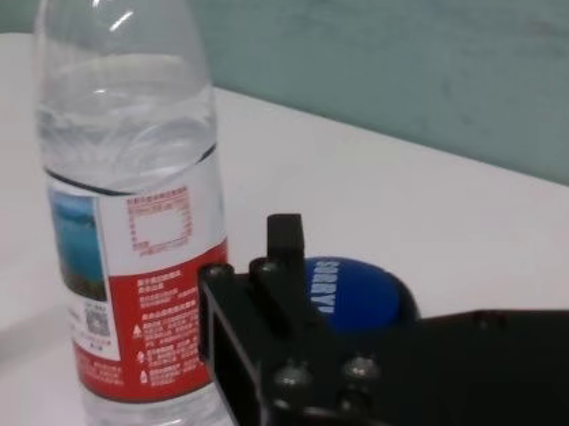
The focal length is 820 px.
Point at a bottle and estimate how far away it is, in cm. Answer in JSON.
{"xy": [126, 113], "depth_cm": 27.3}
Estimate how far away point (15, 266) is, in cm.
47.7
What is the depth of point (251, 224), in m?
0.51
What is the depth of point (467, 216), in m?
0.50
